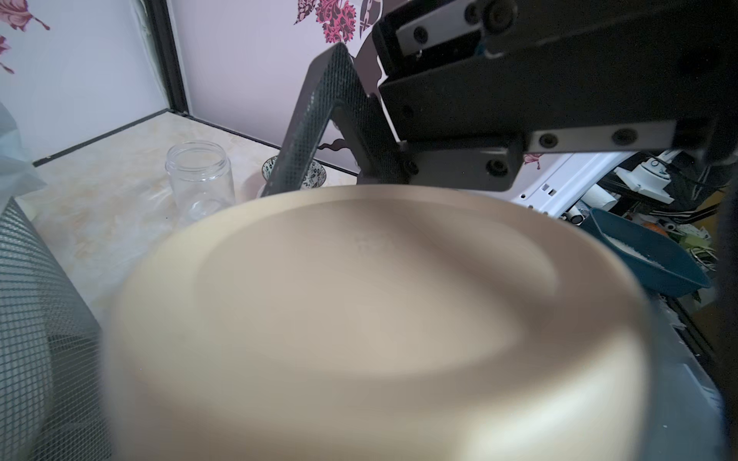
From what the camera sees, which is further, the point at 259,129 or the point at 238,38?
the point at 259,129

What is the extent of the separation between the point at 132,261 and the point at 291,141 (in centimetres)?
38.7

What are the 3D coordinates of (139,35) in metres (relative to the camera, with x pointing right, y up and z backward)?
(-0.525, 0.395, -0.578)

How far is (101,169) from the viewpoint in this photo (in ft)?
1.404

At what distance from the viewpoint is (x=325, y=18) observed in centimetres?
53.9

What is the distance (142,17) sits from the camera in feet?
1.865

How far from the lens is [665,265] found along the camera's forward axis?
697mm

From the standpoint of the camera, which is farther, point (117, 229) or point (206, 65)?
point (206, 65)

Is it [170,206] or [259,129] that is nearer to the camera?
[170,206]

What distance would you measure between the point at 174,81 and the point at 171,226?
0.483 metres

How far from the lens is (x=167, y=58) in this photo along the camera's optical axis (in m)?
0.625

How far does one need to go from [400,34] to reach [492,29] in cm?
3.6

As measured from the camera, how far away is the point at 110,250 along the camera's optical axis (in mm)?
341

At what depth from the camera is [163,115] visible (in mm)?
592

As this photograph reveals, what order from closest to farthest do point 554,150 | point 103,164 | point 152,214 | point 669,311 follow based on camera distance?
point 554,150 < point 152,214 < point 103,164 < point 669,311

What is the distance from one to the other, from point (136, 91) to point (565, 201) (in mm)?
881

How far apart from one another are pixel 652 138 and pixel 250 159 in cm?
59.6

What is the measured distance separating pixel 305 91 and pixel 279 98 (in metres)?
0.642

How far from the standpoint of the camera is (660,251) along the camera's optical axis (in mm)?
704

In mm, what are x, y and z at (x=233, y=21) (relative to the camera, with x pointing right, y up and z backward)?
(-307, 418, -570)

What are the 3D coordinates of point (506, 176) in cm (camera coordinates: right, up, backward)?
(5.0, 1.6, -9.6)

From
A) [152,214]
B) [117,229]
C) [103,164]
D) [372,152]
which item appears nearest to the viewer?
[372,152]

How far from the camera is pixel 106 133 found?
532mm
